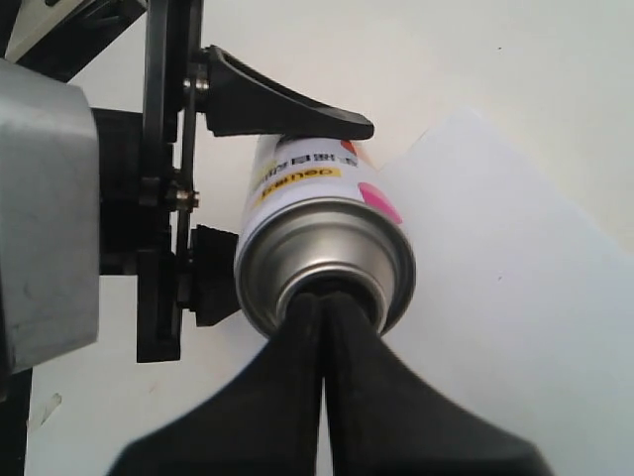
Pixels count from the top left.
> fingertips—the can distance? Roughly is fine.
~36 millimeters
